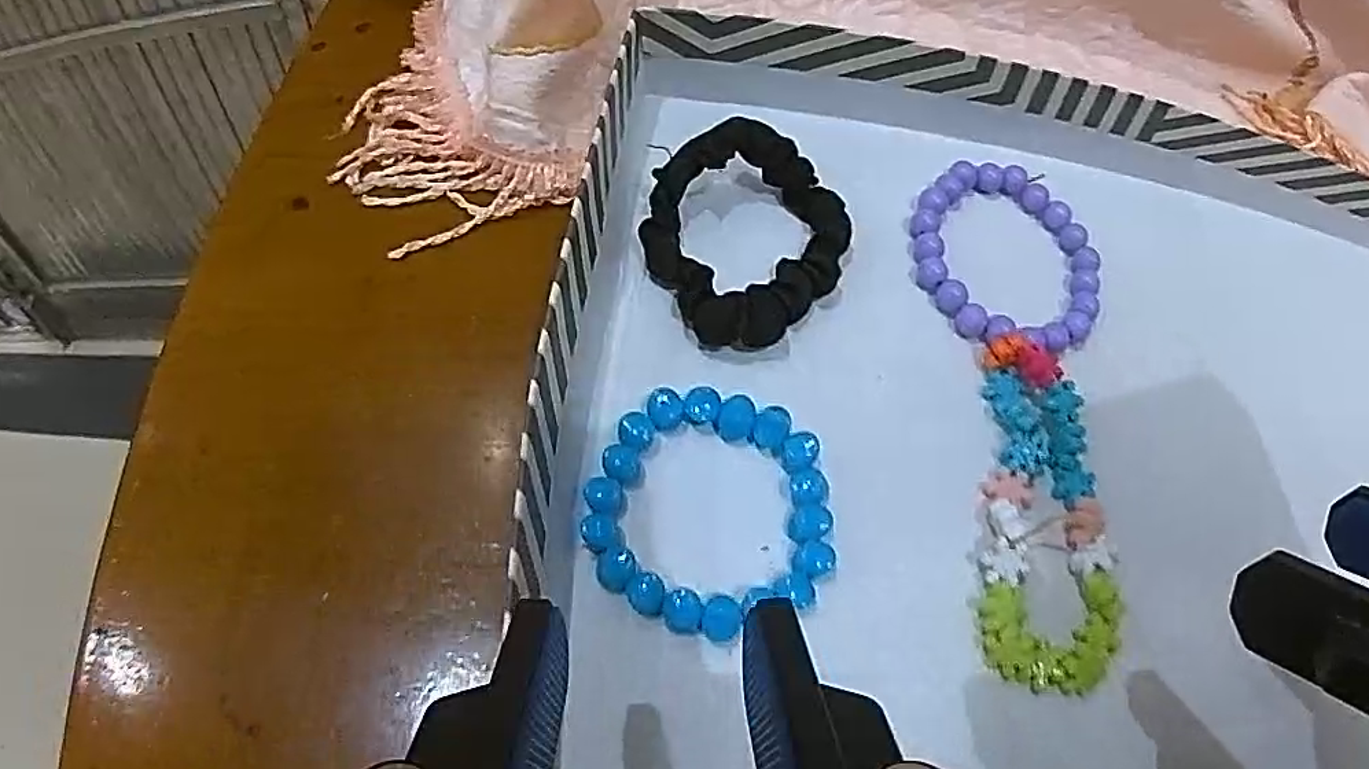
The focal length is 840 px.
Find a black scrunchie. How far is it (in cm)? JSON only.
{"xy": [722, 320], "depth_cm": 21.5}
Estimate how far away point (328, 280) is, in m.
0.242
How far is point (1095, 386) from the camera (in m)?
0.225
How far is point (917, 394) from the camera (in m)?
0.221
